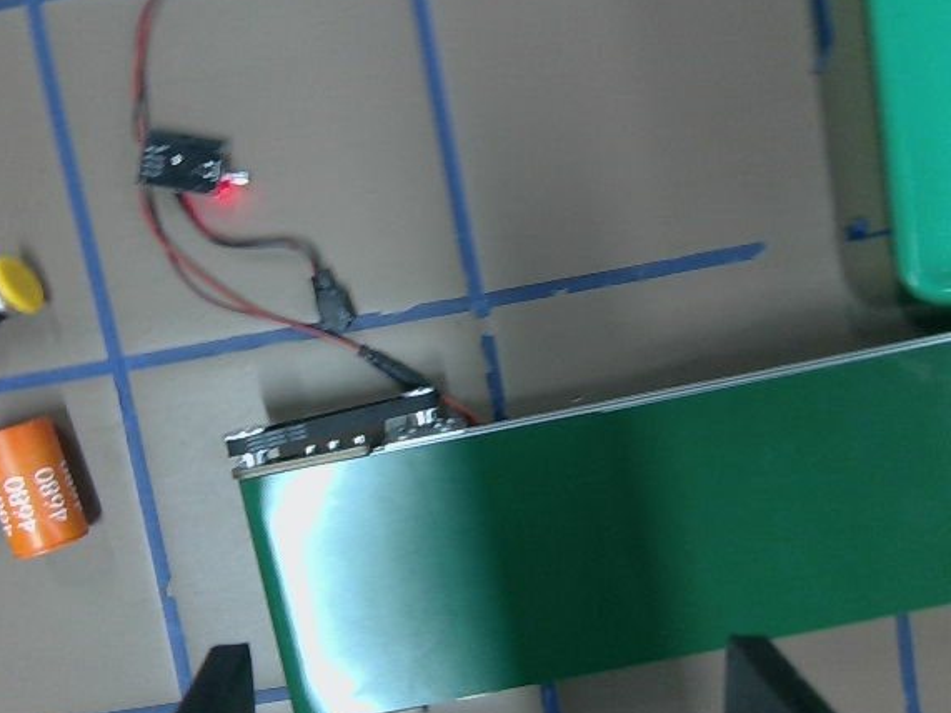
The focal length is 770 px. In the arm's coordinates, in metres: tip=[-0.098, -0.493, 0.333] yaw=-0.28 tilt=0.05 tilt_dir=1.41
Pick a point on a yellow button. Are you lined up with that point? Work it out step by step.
Yellow button: at (15, 282)
Spot straight below the gripper: (451, 449)
Offset right in the picture ≈ -0.267 m
Offset up in the picture ≈ 0.103 m
Picture right, in the arm's axes = (cos(yaw), sin(yaw)) = (cos(-0.28), sin(-0.28)) = (0.961, -0.276)
Picture up, in the arm's axes = (-sin(yaw), cos(yaw)) = (0.276, 0.961)
Move = offset right * picture right + offset up * picture up = -0.267 * (0.961, -0.276) + 0.103 * (0.276, 0.961) = (-0.228, 0.173) m
Target = tip + move = (-0.098, -0.493) + (-0.228, 0.173) = (-0.326, -0.320) m
Length of the move = sqrt((-0.228)^2 + 0.173^2) = 0.286 m
Lined up (within 0.02 m)? 0.286 >= 0.02, so no
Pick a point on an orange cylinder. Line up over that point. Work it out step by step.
Orange cylinder: at (24, 462)
Spot straight below the gripper: (451, 449)
Offset right in the picture ≈ -0.262 m
Offset up in the picture ≈ -0.008 m
Picture right, in the arm's axes = (cos(yaw), sin(yaw)) = (cos(-0.28), sin(-0.28)) = (0.961, -0.276)
Picture up, in the arm's axes = (-sin(yaw), cos(yaw)) = (0.276, 0.961)
Move = offset right * picture right + offset up * picture up = -0.262 * (0.961, -0.276) + (-0.008) * (0.276, 0.961) = (-0.254, 0.065) m
Target = tip + move = (-0.098, -0.493) + (-0.254, 0.065) = (-0.352, -0.428) m
Length of the move = sqrt((-0.254)^2 + 0.065^2) = 0.262 m
Lined up before moving (within 0.02 m)? 0.262 >= 0.02, so no
